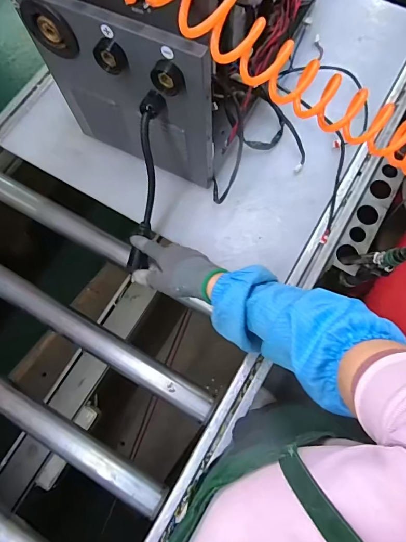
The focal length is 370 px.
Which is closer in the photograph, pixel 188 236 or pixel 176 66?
pixel 176 66

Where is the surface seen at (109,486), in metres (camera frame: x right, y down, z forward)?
(-0.137, 0.315, 0.536)

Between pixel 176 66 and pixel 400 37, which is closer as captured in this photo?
pixel 176 66

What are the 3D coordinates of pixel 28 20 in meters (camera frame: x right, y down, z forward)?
(-0.224, -0.321, 0.469)

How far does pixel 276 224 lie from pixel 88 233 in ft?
1.113

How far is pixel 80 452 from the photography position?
0.547 metres

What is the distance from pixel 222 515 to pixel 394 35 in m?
0.916

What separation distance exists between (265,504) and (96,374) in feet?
2.066

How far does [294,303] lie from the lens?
402mm

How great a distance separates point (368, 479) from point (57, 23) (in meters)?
0.559

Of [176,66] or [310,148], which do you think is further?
[310,148]

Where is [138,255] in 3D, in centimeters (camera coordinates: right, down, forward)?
(-10.6, -2.5, 59.9)

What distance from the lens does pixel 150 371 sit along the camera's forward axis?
0.586 metres

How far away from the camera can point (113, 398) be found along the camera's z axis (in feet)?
3.270

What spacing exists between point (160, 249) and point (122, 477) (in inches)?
13.43

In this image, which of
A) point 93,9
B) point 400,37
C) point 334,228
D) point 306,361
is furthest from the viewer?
point 400,37

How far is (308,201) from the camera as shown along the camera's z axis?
652 mm

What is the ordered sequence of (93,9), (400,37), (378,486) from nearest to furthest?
1. (378,486)
2. (93,9)
3. (400,37)

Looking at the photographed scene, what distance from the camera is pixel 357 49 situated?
756mm

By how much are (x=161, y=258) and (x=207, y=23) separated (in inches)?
11.64

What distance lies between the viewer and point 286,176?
26.31 inches

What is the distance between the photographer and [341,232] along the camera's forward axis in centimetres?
64.1

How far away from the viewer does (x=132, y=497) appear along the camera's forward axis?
20.87 inches
